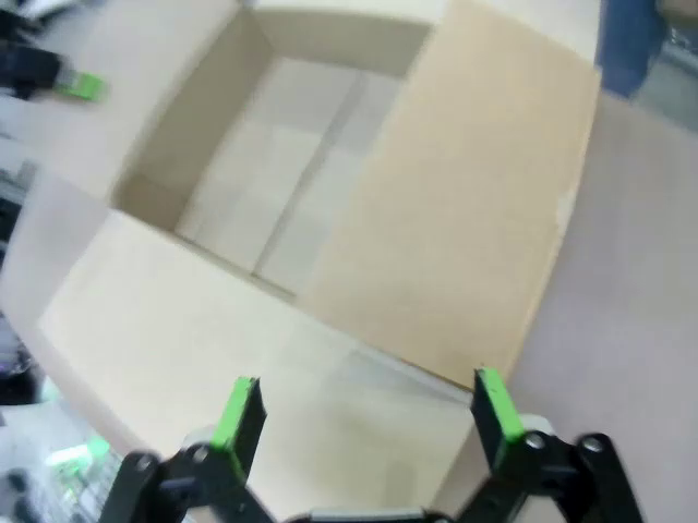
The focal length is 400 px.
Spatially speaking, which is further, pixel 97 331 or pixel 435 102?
pixel 97 331

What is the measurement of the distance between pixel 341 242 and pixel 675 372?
1.017 feet

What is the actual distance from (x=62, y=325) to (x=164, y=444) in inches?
5.94

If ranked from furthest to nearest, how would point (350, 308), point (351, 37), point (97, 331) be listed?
point (351, 37), point (97, 331), point (350, 308)

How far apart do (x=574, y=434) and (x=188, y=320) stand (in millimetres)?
315

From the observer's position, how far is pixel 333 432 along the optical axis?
215 millimetres

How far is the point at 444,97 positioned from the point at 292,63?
0.279m

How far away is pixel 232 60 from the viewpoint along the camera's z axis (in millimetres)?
370

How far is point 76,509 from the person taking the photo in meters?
0.529

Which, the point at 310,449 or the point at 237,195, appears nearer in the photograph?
the point at 310,449

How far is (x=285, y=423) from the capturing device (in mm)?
221

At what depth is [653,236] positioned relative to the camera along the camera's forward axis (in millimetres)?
279

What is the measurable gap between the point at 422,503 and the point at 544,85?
26.7 cm

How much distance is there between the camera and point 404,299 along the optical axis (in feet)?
0.675

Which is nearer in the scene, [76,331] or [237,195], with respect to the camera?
[76,331]

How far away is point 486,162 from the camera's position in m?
0.212

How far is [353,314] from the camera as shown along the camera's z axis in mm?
205

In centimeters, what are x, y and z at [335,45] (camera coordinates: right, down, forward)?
(-1.5, -23.7, 36.6)

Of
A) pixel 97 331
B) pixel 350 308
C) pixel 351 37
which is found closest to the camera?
pixel 350 308

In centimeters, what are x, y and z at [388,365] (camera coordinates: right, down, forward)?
(2.3, 5.5, 22.6)

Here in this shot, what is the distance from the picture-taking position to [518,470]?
3.42 inches

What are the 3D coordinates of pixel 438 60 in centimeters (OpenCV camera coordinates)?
(5.6, -13.2, 21.8)

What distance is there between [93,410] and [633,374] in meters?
0.591
